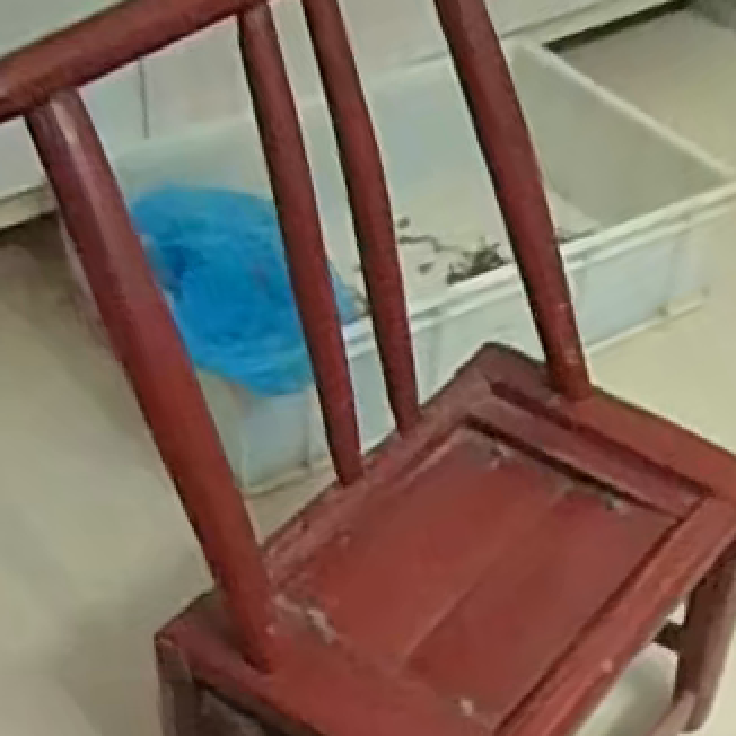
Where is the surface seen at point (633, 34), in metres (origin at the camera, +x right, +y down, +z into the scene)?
(0.414, -0.517, 2.007)

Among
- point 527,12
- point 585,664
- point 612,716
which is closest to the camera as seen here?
point 585,664

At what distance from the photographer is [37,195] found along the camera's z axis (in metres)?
1.44

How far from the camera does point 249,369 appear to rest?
1203mm

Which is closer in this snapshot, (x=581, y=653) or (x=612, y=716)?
(x=581, y=653)

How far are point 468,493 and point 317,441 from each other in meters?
0.35

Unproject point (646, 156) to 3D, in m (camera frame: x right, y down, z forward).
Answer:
(0.306, -0.231, 1.404)

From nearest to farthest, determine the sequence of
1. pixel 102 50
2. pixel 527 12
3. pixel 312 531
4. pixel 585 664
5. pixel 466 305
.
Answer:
pixel 102 50 → pixel 585 664 → pixel 312 531 → pixel 466 305 → pixel 527 12

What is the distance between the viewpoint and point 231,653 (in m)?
0.83

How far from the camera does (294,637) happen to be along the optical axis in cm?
85.1

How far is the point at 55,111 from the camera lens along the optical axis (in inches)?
27.98

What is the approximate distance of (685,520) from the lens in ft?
3.01

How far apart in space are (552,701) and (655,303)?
817mm

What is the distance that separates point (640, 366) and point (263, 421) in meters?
0.51

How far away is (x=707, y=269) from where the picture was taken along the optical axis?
1.58 m

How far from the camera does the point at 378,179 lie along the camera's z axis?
1.29 m

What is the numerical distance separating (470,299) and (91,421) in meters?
0.45

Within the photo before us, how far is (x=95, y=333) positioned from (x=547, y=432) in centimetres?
73.4

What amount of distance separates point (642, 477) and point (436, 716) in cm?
27.2

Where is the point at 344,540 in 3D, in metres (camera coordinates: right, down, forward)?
(-0.017, 0.127, 0.927)

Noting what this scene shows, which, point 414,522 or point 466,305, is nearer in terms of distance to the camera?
point 414,522

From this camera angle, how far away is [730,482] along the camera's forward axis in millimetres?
935

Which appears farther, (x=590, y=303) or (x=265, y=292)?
(x=590, y=303)
